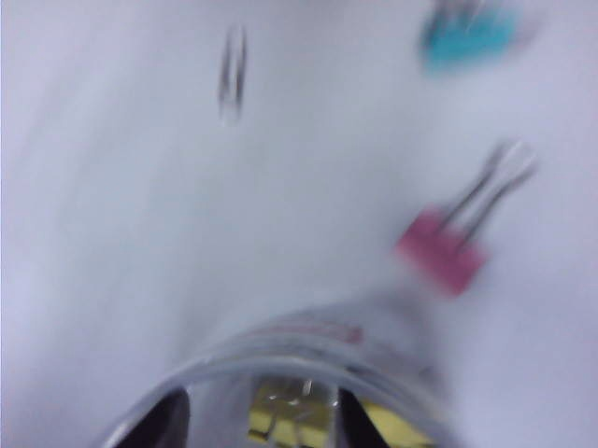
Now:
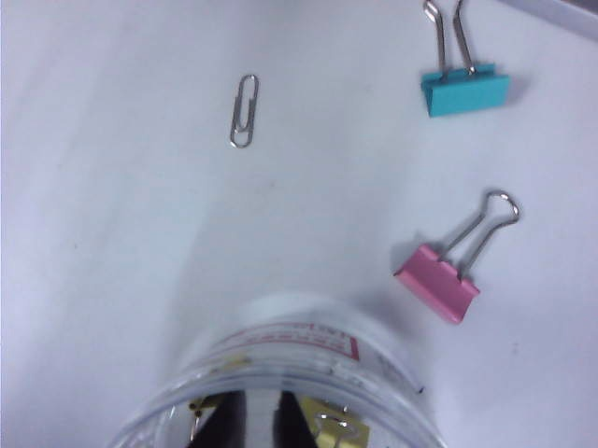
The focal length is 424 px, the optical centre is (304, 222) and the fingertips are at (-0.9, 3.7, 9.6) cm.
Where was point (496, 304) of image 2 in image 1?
[505, 272]
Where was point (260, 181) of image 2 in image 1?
[252, 156]
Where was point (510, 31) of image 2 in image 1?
out of view
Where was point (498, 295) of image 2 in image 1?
[507, 261]
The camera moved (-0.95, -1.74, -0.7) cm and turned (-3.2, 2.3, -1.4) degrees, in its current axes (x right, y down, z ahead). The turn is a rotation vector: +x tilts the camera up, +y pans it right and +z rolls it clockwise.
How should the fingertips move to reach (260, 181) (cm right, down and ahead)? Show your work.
Same point in image 1: (252, 156)
Lens distortion: small
Corrected for the turn = (252, 156) rotated by (3.2, -2.3, 1.4) degrees = (236, 130)
Parallax in y = 130 − 181 = -51 px
Pixels from centre = 130 − 222 = -92 px
Depth = (focal length × move down − pixels from centre × move ahead) ÷ parallax = (424 × (-1.74) − (-92) × (-0.7)) ÷ (-51) = (-737.76 − 64.4) ÷ (-51) = -802.16 ÷ (-51) = 15.7 cm
Right of the camera = (x − centre x) × depth ÷ focal length = (260 − 304) × 15.7 ÷ 424 = -1.6 cm
Down from the camera = (y − centre y) × depth ÷ focal length = (181 − 222) × 15.7 ÷ 424 = -1.5 cm
From the fingertips = (right, down, depth) − fingertips = (-1.6, -1.5, 15.7) − (-0.9, 3.7, 9.6) = (-0.7, -5.2, 6.1) cm
Would the fingertips close on that exact spot? no
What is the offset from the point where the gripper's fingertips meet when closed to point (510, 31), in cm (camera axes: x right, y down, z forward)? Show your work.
Same point in image 1: out of view, so can't triangulate
Estimated depth ≈ 15.5 cm
Right of the camera = (x − centre x) × depth ÷ focal length = (510 − 304) × 15.5 ÷ 424 = 7.5 cm
Down from the camera = (y − centre y) × depth ÷ focal length = (31 − 222) × 15.5 ÷ 424 = -7.0 cm
From the fingertips = (right, down, depth) − fingertips = (7.5, -7.0, 15.5) − (-0.9, 3.7, 9.6) = (8.4, -10.7, 5.9) cm
Would the fingertips close on that exact spot? no
